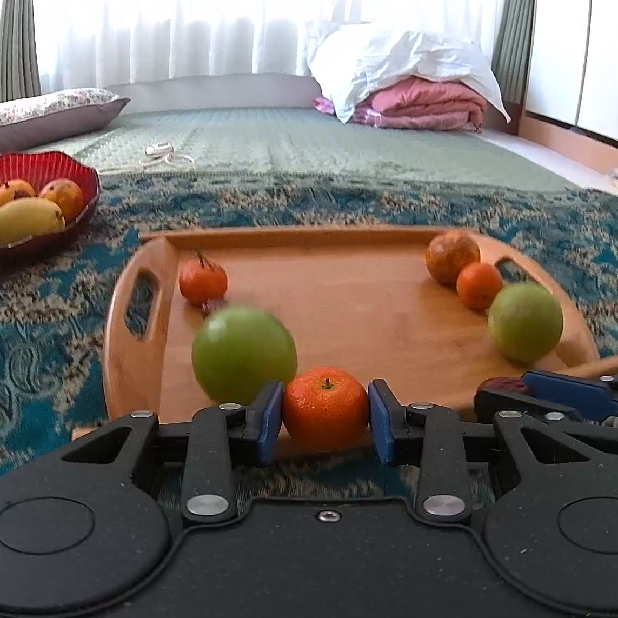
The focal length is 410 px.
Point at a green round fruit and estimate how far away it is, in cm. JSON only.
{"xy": [241, 349], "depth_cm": 19.5}
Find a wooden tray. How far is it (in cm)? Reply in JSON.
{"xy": [358, 302], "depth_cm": 32.9}
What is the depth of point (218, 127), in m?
1.098
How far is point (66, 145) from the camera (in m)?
0.914
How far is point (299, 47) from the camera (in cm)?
142.5
